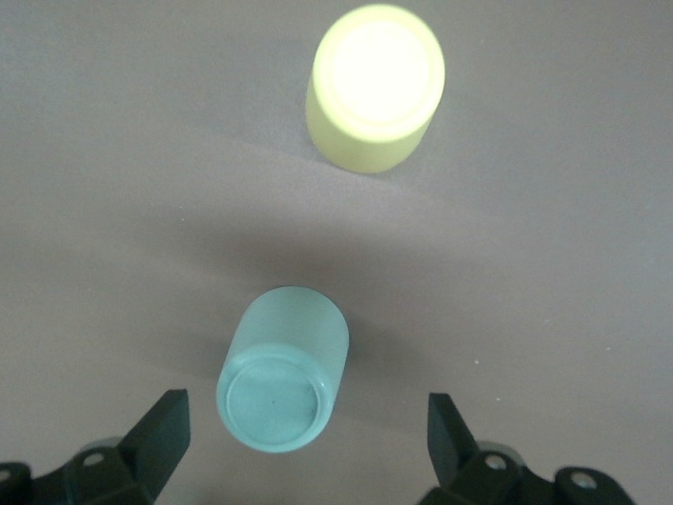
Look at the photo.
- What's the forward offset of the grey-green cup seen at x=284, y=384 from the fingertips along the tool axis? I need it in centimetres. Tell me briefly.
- Around 2.7 centimetres forward.
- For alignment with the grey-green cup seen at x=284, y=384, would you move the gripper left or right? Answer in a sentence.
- Pretty sure it's left.
